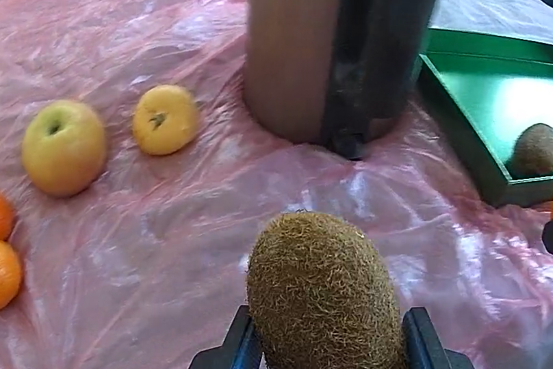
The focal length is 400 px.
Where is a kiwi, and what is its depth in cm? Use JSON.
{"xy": [321, 297], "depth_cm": 9.2}
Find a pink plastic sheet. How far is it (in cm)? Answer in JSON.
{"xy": [133, 270], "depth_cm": 21.6}
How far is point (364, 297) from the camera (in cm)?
9.5
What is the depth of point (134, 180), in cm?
26.3
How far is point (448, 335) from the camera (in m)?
0.209
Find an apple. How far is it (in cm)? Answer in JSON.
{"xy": [65, 140], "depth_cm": 22.3}
